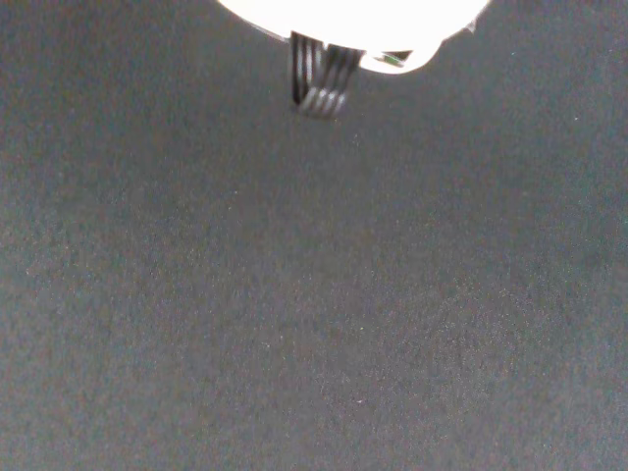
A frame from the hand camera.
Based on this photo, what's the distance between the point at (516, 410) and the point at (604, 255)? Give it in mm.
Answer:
72mm
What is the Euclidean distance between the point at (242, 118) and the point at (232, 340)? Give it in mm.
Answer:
90mm
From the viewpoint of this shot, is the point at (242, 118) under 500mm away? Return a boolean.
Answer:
true
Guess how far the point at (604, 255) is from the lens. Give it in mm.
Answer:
241mm
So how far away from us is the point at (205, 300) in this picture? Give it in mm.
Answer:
242mm
